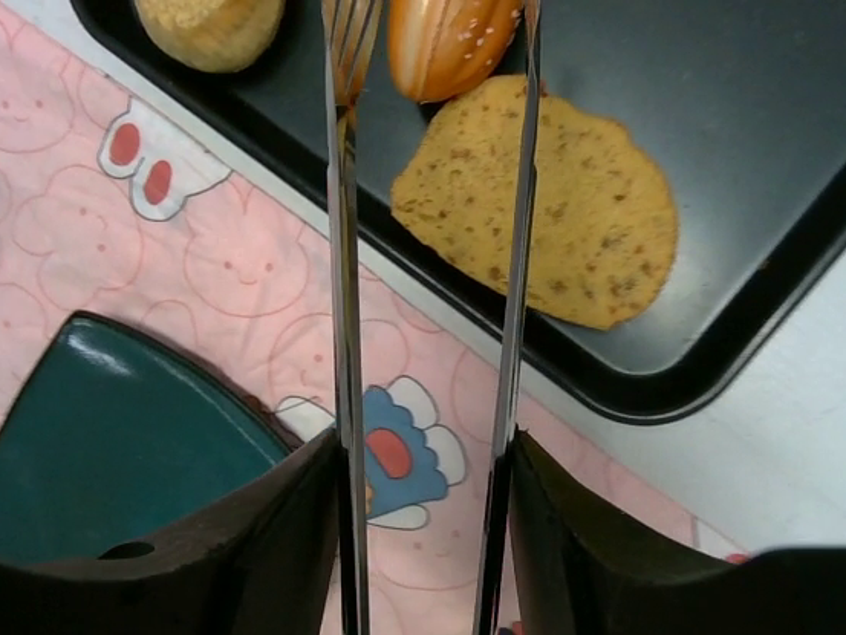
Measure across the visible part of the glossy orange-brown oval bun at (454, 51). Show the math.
True span: about 4.2 cm
Opposite edges: (389, 51), (504, 51)
Span in pixels = 504 - 389 = 115 px
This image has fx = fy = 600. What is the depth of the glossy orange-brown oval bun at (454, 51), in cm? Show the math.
Distance from the camera = focal length * true span / span in pixels = 600 * 4.2 / 115 = 21.9 cm
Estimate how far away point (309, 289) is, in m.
0.281
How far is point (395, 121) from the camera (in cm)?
26.0
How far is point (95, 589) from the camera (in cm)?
4.5
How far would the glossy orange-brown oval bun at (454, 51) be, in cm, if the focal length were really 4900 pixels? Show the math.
Distance from the camera = focal length * true span / span in pixels = 4900 * 4.2 / 115 = 179.0 cm
